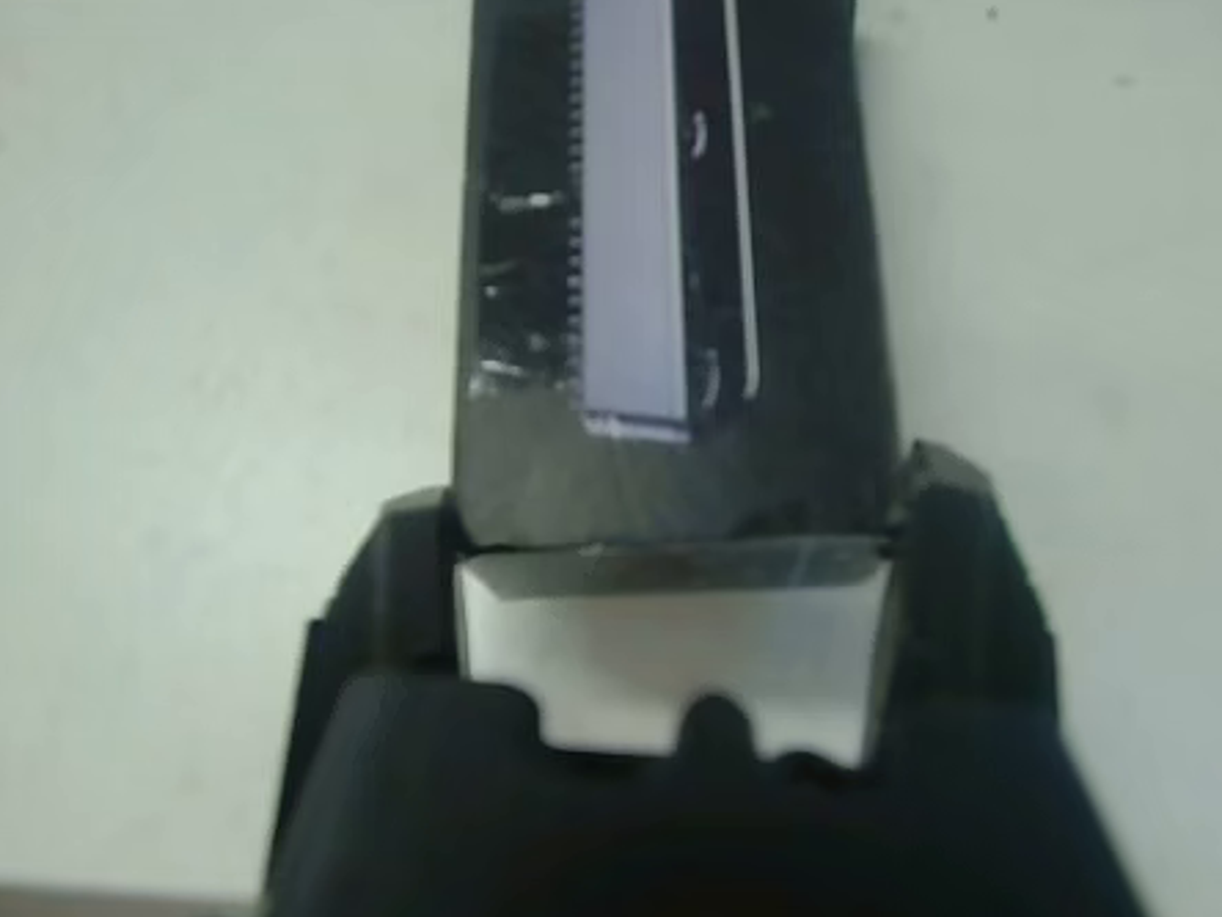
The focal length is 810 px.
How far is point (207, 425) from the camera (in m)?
0.147
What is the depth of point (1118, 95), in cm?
17.0
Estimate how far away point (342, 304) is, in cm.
15.5
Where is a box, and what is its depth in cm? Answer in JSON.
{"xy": [678, 392], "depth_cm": 9.9}
